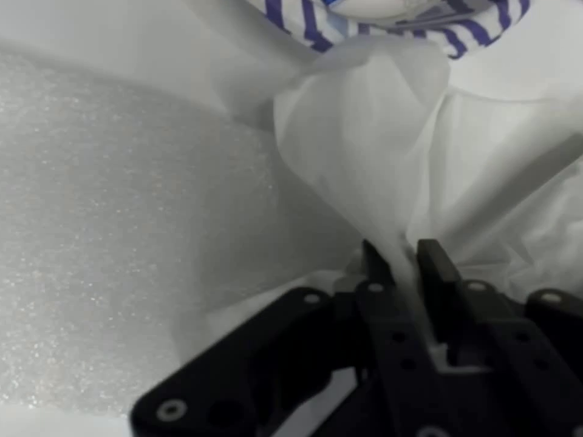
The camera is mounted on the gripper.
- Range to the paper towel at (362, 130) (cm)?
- That's 14.0cm.
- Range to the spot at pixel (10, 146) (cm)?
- That's 15.9cm.
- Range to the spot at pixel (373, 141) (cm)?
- That's 14.0cm.
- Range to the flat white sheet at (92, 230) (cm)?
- That's 16.3cm.
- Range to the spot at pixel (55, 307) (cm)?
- That's 16.1cm.
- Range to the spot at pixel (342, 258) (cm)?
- That's 18.0cm.
